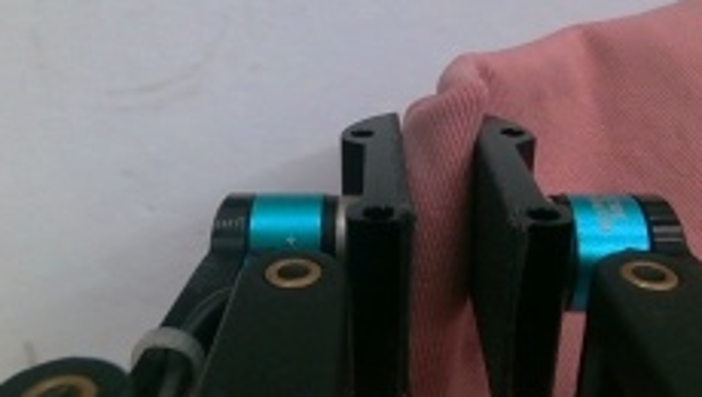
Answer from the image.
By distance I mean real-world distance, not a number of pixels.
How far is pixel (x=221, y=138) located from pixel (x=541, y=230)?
~4 in
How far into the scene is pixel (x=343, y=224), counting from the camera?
~3 in
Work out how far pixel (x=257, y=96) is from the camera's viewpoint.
~6 in
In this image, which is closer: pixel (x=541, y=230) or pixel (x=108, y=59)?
pixel (x=541, y=230)
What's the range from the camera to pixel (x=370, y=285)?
~3 in
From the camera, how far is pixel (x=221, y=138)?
~6 in
